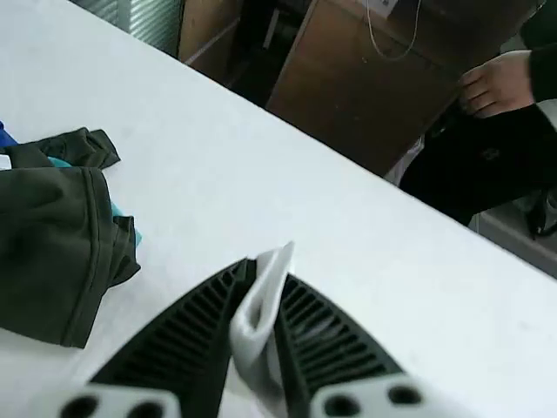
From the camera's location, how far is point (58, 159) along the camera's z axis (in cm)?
37.3

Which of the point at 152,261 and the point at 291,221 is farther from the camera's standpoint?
the point at 291,221

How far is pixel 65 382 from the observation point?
305 millimetres

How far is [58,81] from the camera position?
474mm

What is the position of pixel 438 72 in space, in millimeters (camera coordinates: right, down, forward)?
(548, -468, 1352)

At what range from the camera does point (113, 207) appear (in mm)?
380

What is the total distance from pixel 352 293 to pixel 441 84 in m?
1.172

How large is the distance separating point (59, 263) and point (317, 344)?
0.275 metres

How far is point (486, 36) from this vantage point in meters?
1.385

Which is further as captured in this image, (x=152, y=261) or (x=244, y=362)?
(x=152, y=261)

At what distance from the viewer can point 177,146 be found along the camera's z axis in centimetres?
48.4

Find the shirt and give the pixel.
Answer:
(257, 318)

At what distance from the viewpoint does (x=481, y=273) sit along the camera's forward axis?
1.793 ft

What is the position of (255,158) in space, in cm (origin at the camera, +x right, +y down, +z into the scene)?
(-3.0, -6.8, 52.1)

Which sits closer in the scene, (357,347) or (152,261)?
(357,347)

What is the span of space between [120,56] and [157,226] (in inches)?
10.83

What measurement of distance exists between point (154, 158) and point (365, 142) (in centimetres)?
128.0

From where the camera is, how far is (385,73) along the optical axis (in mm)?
1406
